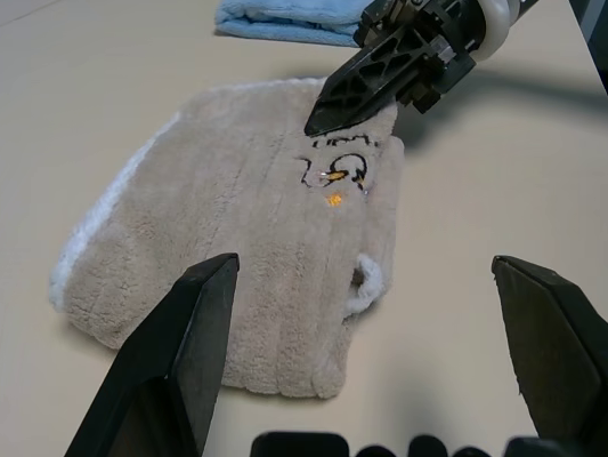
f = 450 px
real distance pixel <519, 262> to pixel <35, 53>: 429 mm
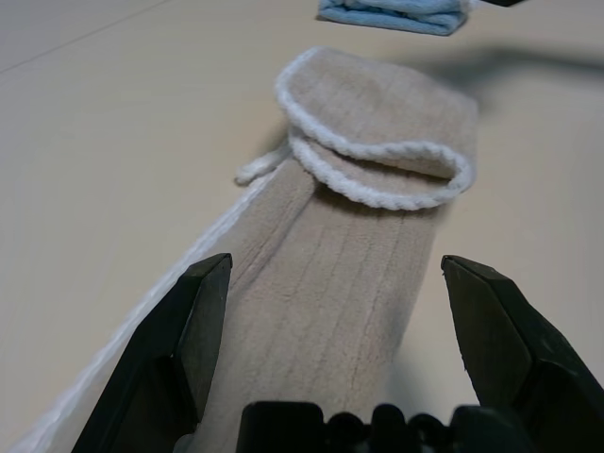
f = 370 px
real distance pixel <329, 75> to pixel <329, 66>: 8 mm
